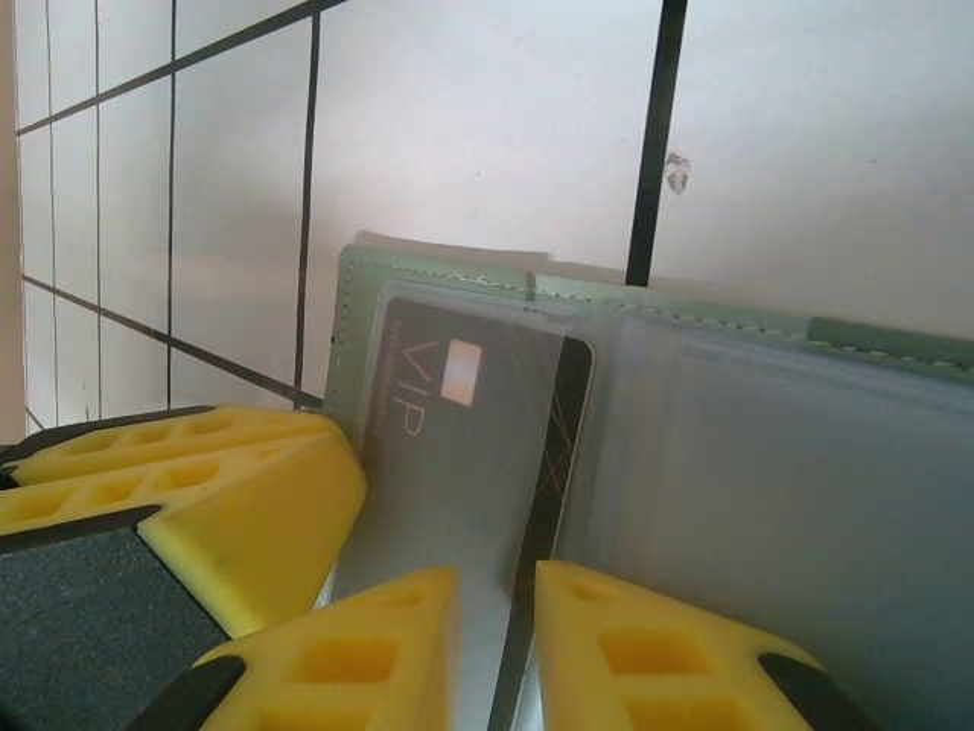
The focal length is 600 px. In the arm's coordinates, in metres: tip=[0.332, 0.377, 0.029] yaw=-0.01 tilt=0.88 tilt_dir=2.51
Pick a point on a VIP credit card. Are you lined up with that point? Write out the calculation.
VIP credit card: at (467, 430)
Going straight down, the gripper lands at: (561, 569)
Gap right in the image ≈ -0.018 m
Gap up in the image ≈ 0.023 m
Image right, in the arm's axes = (cos(yaw), sin(yaw)) = (cos(-0.01), sin(-0.01)) = (1.000, -0.010)
Image up, in the arm's axes = (-sin(yaw), cos(yaw)) = (0.010, 1.000)
Move = gap right * image right + gap up * image up = -0.018 * (1.000, -0.010) + 0.023 * (0.010, 1.000) = (-0.018, 0.023) m
Goal = tip + move = (0.332, 0.377) + (-0.018, 0.023) = (0.314, 0.400) m
Length of the move = sqrt((-0.018)^2 + 0.023^2) = 0.029 m
Lined up (within 0.02 m)? 0.029 >= 0.02, so no
